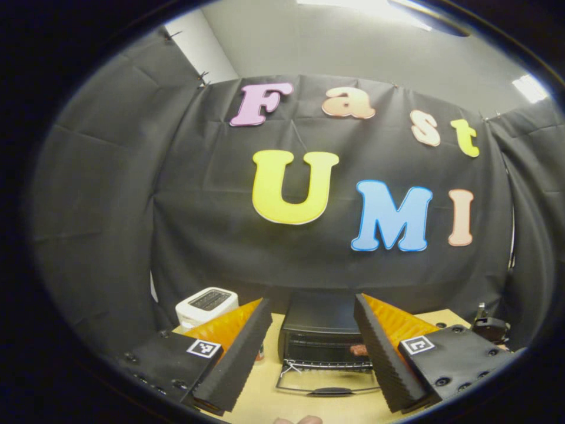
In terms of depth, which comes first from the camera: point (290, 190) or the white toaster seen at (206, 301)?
the white toaster seen at (206, 301)
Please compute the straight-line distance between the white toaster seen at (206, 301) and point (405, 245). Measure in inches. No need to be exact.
30 inches
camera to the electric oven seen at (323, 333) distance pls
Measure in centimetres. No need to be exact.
34 centimetres
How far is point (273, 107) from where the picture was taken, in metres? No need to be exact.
0.83 metres
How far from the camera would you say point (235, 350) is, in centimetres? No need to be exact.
7 centimetres
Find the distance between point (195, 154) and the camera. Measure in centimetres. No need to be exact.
82 centimetres
